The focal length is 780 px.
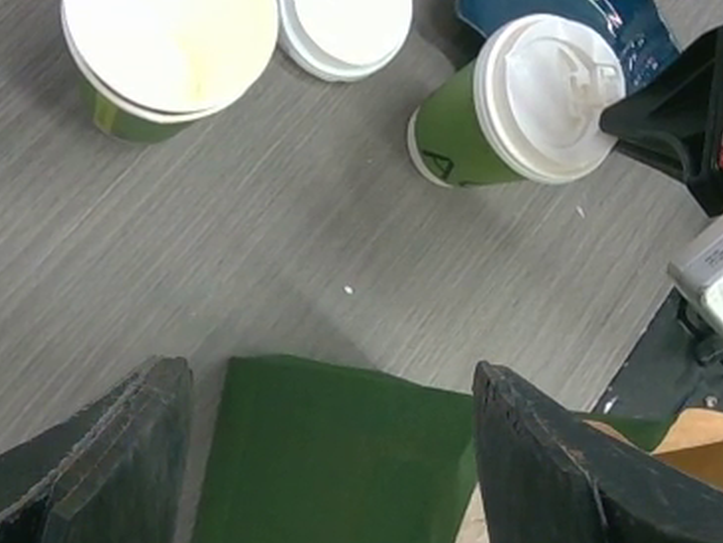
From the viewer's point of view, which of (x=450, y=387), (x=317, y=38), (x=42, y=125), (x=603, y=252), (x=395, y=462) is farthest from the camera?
(x=603, y=252)

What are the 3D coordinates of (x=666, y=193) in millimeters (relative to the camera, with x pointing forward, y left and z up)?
(585, -228, 58)

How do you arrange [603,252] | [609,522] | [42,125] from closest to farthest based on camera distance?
[609,522] → [42,125] → [603,252]

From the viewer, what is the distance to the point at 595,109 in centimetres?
41.7

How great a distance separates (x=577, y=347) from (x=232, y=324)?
0.244m

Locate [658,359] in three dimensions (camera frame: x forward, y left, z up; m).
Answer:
(0.568, -0.216, -0.064)

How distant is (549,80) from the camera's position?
40.9 cm

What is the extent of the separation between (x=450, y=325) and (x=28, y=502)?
437mm

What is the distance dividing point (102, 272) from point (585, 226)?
12.96 inches

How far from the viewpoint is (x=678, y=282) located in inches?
11.18

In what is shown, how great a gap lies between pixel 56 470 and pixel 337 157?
1.333ft

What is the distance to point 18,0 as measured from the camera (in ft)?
1.363

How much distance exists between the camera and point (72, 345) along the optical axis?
0.413 metres

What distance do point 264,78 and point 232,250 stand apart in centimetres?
10.6

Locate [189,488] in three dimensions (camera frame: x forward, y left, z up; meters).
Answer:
(0.432, 0.096, -0.121)

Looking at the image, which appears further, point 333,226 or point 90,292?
point 333,226

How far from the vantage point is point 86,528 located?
8.8 centimetres

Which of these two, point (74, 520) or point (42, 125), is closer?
point (74, 520)

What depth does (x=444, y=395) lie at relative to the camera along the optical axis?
0.225 metres

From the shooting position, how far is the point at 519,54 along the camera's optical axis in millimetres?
401

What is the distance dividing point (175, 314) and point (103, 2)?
0.596 ft

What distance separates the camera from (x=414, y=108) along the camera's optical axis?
506 mm

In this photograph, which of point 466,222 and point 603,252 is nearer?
point 466,222
